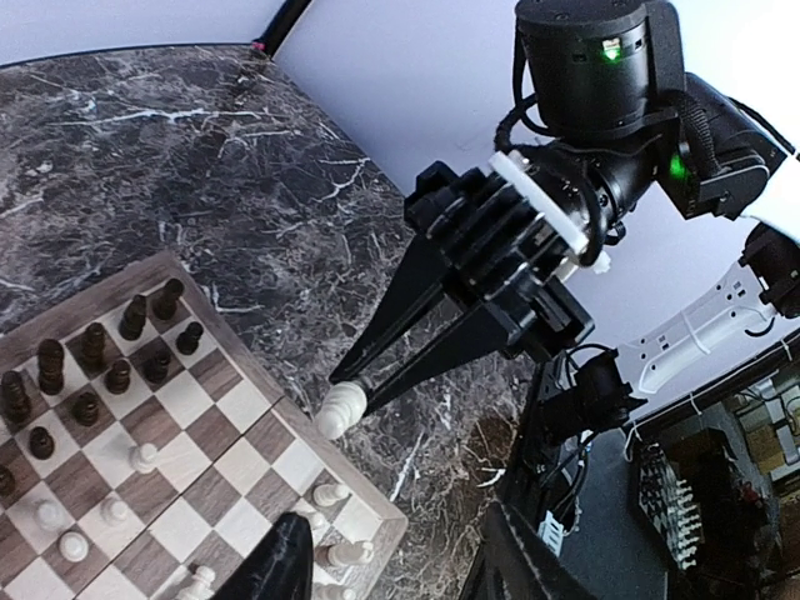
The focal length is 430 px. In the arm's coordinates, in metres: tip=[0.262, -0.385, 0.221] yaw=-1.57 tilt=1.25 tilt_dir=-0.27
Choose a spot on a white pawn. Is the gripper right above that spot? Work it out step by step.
White pawn: at (343, 409)
Where the gripper would land: (198, 563)
Offset right in the image ≈ 0.011 m
Offset up in the image ≈ 0.057 m
Image right, in the arm's axes = (cos(yaw), sin(yaw)) = (cos(-1.57), sin(-1.57)) = (0.001, -1.000)
Image up, in the arm's axes = (-sin(yaw), cos(yaw)) = (1.000, 0.001)
Move = offset right × image right + offset up × image up = 0.011 × (0.001, -1.000) + 0.057 × (1.000, 0.001) = (0.057, -0.011) m
Target = tip + move = (0.262, -0.385) + (0.057, -0.011) = (0.319, -0.396) m
Distance to move = √(0.057² + (-0.011)²) = 0.058 m
Lined up (within 0.02 m)? 0.058 ≥ 0.02, so no
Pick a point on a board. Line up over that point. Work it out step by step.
Board: at (243, 456)
Where the gripper would land: (198, 563)
Offset right in the image ≈ 0.017 m
Offset up in the image ≈ 0.076 m
Image right, in the arm's axes = (cos(yaw), sin(yaw)) = (cos(-1.57), sin(-1.57)) = (0.001, -1.000)
Image up, in the arm's axes = (-sin(yaw), cos(yaw)) = (1.000, 0.001)
Move = offset right × image right + offset up × image up = 0.017 × (0.001, -1.000) + 0.076 × (1.000, 0.001) = (0.076, -0.017) m
Target = tip + move = (0.262, -0.385) + (0.076, -0.017) = (0.338, -0.402) m
Distance to move = √(0.076² + (-0.017)²) = 0.078 m
Already lined up (within 0.02 m)? 0.078 ≥ 0.02, so no
